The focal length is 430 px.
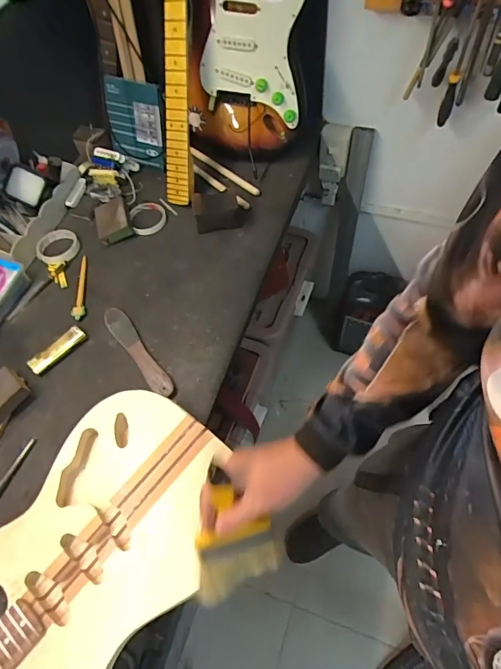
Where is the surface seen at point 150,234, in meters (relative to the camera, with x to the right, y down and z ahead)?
(-0.217, -0.218, 0.930)

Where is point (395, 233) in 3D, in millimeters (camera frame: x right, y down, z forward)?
(436, -303, 1281)

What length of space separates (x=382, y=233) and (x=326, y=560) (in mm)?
1000

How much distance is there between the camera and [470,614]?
0.903ft

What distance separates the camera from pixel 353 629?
118.3 cm

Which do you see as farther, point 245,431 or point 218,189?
point 245,431

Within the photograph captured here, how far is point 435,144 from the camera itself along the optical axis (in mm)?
1007

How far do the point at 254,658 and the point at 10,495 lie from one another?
0.87m

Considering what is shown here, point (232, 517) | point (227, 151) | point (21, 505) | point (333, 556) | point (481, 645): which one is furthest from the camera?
point (333, 556)

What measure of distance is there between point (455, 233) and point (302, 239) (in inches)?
41.86

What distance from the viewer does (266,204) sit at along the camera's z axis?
3.162 feet

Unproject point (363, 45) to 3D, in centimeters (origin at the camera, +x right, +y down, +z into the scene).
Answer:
(22.8, -58.2, 85.9)

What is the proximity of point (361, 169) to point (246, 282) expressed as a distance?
54.0 cm

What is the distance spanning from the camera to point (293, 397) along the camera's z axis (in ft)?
5.10

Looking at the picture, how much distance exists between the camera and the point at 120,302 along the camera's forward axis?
84.5 centimetres

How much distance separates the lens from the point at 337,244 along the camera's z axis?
135.8cm

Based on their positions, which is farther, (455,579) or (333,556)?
(333,556)

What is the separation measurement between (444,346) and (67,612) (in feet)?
1.90

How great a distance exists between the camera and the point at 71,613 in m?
0.56

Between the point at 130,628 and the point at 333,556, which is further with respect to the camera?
the point at 333,556

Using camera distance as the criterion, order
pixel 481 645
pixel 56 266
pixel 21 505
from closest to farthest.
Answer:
pixel 481 645 < pixel 21 505 < pixel 56 266

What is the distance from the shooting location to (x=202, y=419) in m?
0.71

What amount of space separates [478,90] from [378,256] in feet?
1.94
